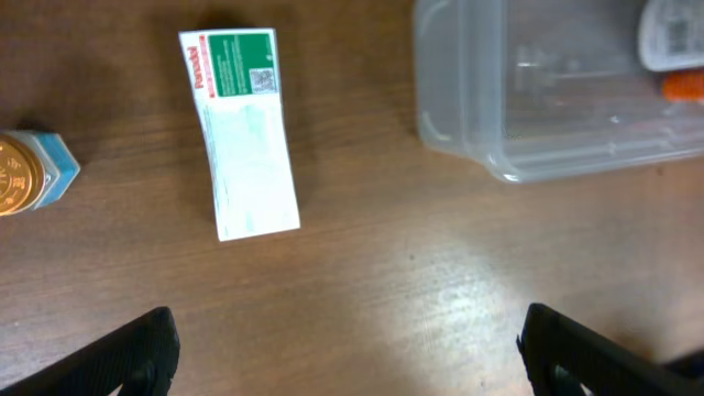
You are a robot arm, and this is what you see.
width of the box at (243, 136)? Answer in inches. About 1.8 inches across.
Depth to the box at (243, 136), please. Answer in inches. Its depth is about 8.2 inches.
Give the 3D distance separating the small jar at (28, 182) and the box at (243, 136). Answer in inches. Somewhere around 4.0 inches.
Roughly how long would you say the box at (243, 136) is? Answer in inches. Best guess, 4.7 inches.
